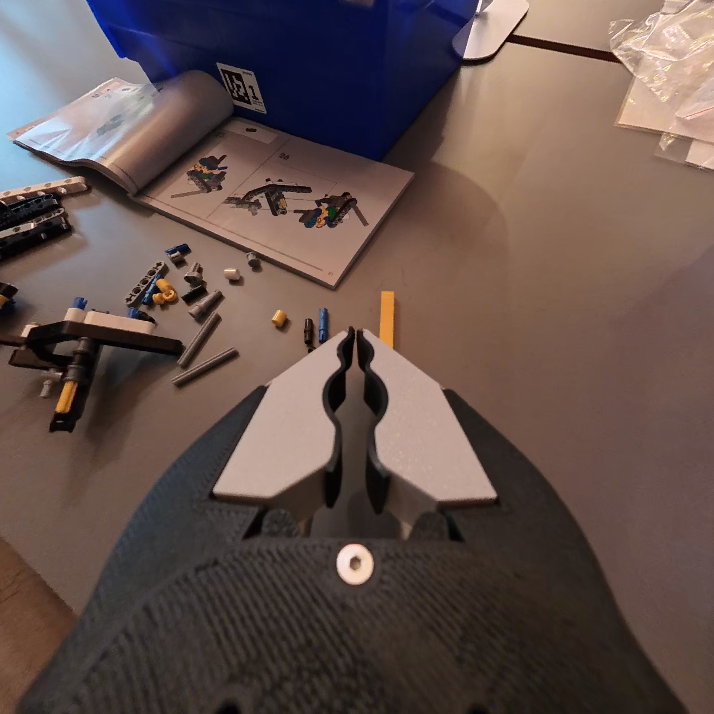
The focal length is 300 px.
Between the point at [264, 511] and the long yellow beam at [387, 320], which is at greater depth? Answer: The long yellow beam at [387, 320]
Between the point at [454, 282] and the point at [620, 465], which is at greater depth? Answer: The point at [454, 282]
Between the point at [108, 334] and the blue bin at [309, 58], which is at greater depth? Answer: The blue bin at [309, 58]
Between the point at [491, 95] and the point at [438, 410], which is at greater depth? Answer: The point at [491, 95]
